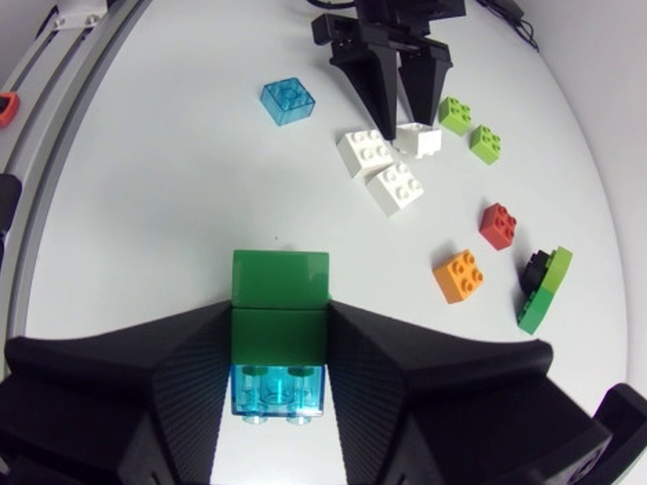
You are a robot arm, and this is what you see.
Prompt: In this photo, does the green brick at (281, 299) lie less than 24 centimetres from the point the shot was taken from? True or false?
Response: true

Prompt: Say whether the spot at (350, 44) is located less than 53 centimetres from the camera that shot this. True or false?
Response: true

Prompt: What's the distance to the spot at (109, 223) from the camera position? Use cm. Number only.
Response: 17.1

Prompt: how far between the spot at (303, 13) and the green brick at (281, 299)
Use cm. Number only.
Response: 35.2

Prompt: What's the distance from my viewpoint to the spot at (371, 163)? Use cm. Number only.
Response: 22.8

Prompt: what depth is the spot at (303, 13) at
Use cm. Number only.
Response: 30.0

